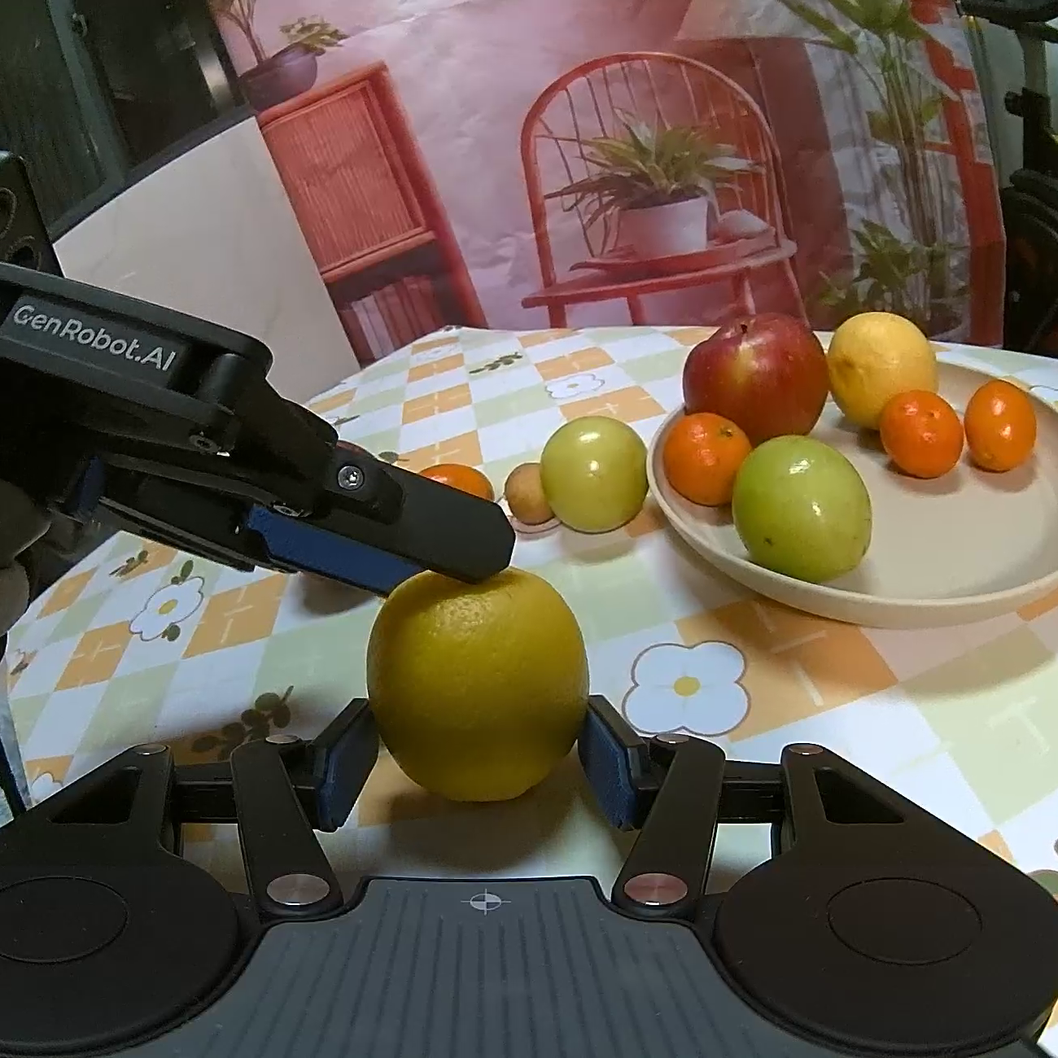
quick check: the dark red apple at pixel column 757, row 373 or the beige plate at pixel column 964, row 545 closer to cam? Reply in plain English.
The beige plate sits closer.
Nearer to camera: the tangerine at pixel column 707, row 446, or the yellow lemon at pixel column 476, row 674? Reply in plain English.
The yellow lemon, I think.
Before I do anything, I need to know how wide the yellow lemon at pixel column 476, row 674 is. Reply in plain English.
0.048m wide.
